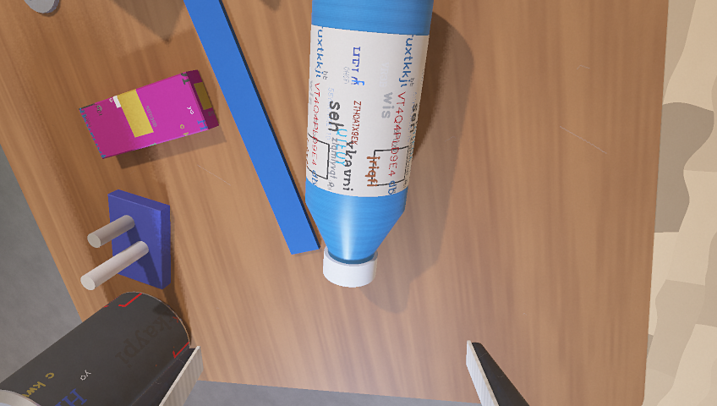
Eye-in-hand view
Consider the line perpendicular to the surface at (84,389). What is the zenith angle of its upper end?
90 deg
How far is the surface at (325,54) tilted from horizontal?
28 deg
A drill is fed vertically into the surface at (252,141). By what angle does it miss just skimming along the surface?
90 deg
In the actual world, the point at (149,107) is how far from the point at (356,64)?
5.9 in
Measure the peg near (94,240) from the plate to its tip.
1.2 in
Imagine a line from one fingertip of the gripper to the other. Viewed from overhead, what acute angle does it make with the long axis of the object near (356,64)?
84 deg
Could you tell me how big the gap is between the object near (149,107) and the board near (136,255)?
1.0 in
